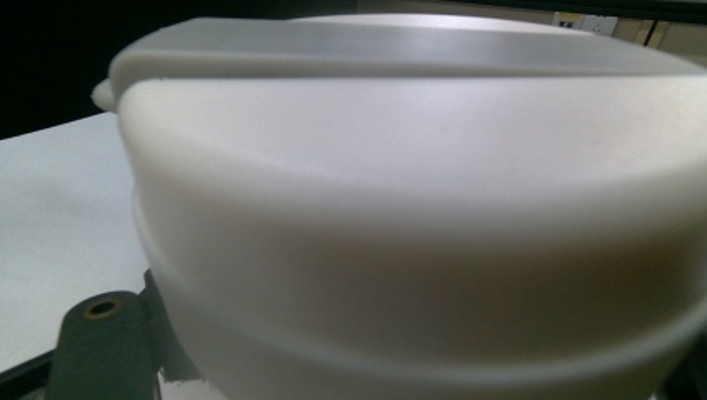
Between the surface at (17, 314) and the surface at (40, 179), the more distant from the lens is the surface at (40, 179).
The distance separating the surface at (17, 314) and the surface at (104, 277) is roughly 4.2 centimeters.
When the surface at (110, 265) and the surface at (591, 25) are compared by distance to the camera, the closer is the surface at (110, 265).
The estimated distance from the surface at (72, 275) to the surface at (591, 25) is 140.8 centimeters.
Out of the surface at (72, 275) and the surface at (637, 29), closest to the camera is the surface at (72, 275).
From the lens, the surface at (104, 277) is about 22.0 centimeters away.
